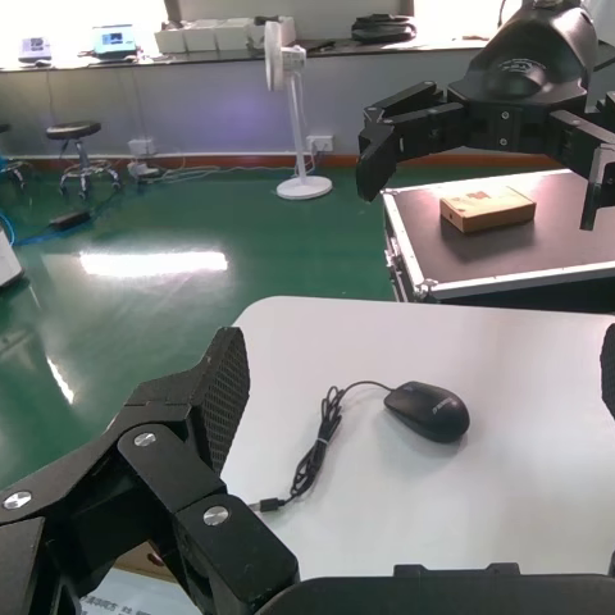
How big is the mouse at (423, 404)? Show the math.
Physical span: about 9.2 cm
Edge pixels: (398, 388), (464, 432)
Apparent span = sqrt((464 - 398)^2 + (432 - 388)^2) = 79 px
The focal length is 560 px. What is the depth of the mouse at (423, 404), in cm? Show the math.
Depth = focal length * physical span / apparent span = 560 * 9.2 / 79 = 65.2 cm
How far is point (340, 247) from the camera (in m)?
2.93
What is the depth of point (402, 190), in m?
1.92
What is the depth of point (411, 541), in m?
0.51
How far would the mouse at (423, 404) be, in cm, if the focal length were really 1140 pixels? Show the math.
Depth = focal length * physical span / apparent span = 1140 * 9.2 / 79 = 132.8 cm
